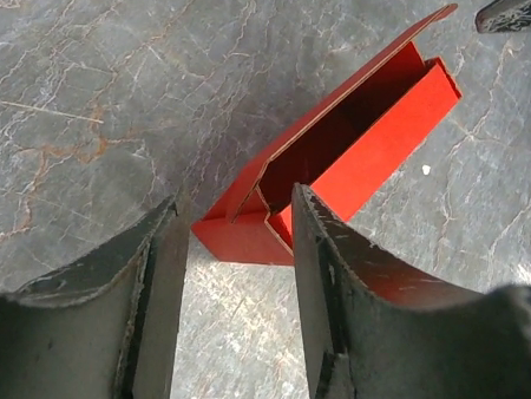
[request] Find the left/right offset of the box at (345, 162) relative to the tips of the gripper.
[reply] right 4.3 cm
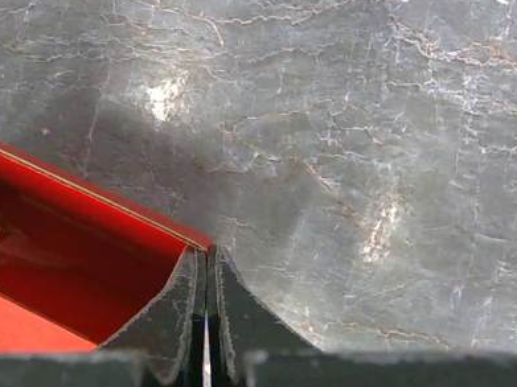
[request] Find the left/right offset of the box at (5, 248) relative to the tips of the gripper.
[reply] left 8.1 cm
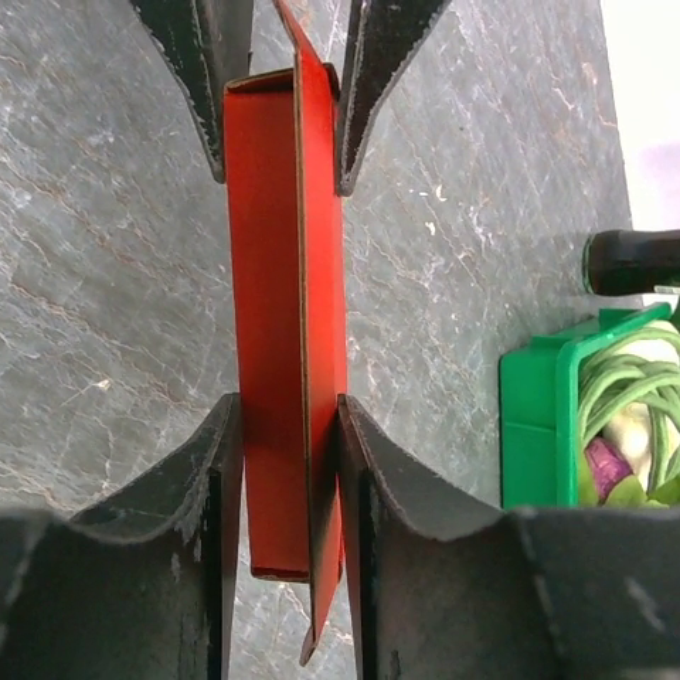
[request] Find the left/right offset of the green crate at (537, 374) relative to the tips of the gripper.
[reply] right 18.0 cm
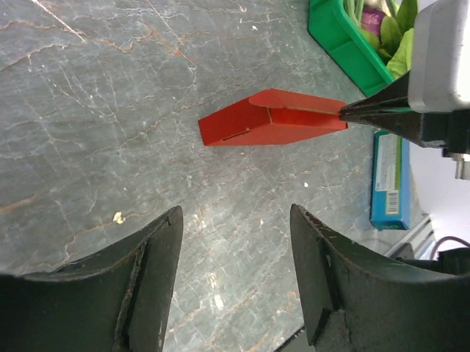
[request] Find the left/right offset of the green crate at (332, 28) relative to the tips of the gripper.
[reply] right 14.1 cm
